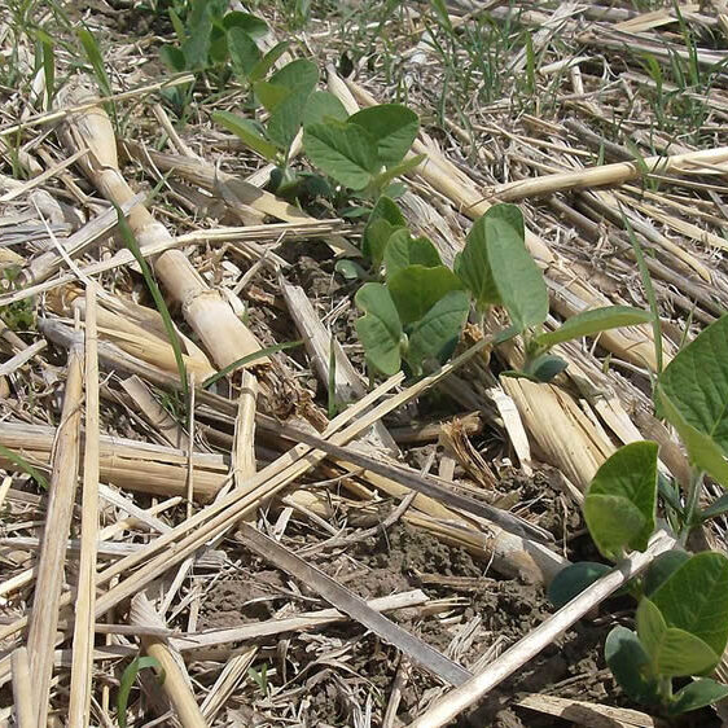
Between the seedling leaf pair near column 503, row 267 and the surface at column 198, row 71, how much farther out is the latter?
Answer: 0.168 m.
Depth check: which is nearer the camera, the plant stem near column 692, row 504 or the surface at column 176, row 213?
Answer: The plant stem near column 692, row 504.
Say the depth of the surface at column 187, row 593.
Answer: 0.491 m.
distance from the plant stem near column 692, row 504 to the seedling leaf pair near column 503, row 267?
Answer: 0.103 m.
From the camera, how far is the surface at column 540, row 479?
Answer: 0.523 m.
